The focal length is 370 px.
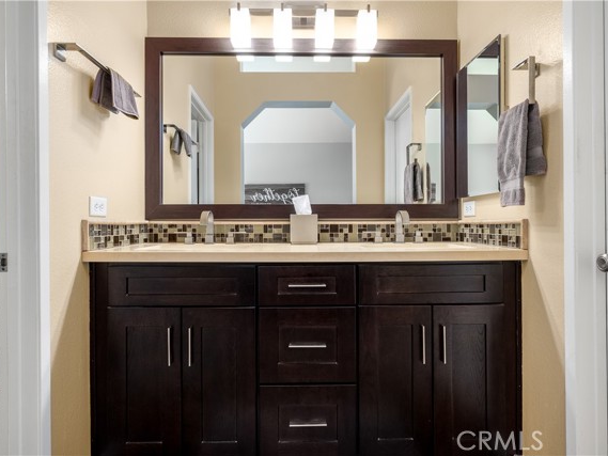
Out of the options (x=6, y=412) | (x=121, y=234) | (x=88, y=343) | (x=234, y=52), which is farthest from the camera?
(x=234, y=52)

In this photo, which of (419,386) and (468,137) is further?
(468,137)

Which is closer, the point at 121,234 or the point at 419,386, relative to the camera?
the point at 419,386

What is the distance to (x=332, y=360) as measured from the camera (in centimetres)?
137

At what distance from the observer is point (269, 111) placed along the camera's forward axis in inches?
78.2

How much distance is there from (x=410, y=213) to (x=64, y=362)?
65.7 inches

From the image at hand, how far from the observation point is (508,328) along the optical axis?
140 cm

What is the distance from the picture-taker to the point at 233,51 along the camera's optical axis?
6.45ft

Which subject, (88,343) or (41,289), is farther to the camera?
(88,343)

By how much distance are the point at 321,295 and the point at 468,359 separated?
605mm

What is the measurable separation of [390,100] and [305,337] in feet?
4.44

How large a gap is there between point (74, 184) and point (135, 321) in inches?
21.6

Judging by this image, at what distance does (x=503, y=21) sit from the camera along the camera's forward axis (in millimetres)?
1567

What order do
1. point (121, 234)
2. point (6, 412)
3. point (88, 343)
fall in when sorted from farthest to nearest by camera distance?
point (121, 234)
point (88, 343)
point (6, 412)

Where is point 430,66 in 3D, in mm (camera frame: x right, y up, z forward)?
(688, 880, 2011)

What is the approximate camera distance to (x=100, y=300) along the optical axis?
4.52 feet

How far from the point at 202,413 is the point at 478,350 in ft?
3.47

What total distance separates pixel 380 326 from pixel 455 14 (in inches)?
68.7

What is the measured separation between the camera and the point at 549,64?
4.19 feet

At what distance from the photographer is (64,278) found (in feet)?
4.13

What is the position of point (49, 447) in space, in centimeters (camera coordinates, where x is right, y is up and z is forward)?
(-83, -71, 119)

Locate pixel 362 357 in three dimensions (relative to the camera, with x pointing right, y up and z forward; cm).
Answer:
(22, -48, 137)

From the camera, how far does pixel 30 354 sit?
1142mm
